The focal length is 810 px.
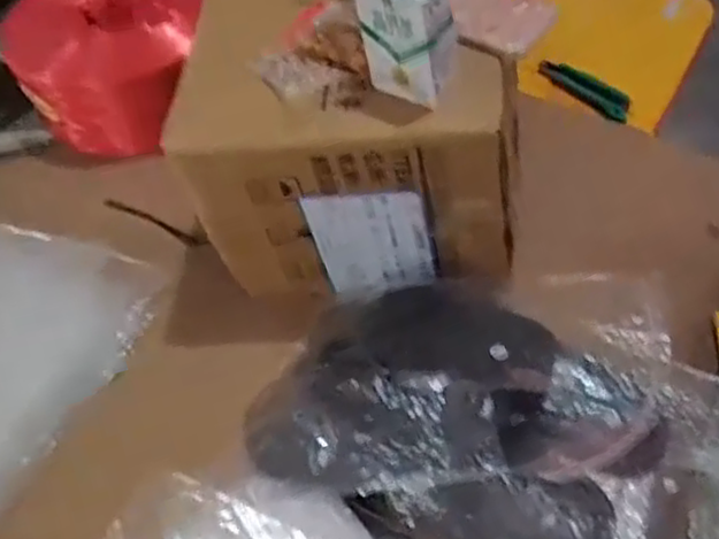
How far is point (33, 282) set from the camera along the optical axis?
895mm

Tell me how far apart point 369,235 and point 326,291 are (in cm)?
10.3

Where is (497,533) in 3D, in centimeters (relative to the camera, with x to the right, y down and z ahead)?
(11.1, 21.2, 64.0)

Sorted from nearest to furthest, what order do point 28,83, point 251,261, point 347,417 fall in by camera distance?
point 347,417 → point 251,261 → point 28,83

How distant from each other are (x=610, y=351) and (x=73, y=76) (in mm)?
705

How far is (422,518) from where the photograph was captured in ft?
2.201

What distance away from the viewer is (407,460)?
57.0cm

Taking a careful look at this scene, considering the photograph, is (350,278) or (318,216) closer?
(318,216)

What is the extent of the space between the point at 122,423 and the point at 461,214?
0.358m

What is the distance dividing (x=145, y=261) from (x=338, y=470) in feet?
1.112

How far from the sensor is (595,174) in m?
0.910

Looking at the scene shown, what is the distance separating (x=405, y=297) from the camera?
29.12 inches

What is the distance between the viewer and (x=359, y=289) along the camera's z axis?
2.712 feet

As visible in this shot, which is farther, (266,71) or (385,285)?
(385,285)

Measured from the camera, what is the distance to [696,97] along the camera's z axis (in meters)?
1.627

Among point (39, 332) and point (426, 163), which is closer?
point (426, 163)

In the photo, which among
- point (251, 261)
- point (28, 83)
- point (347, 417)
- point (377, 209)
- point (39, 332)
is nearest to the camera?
point (347, 417)

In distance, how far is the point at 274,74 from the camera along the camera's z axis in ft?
2.247

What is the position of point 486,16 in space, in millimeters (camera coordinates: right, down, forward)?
(108, -215, 681)

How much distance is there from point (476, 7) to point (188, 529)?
49.0 cm

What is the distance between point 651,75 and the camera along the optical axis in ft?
3.216

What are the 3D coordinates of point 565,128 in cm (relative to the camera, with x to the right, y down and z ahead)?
(24.6, -16.9, 94.6)

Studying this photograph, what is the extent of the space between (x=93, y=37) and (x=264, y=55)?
1.282 ft
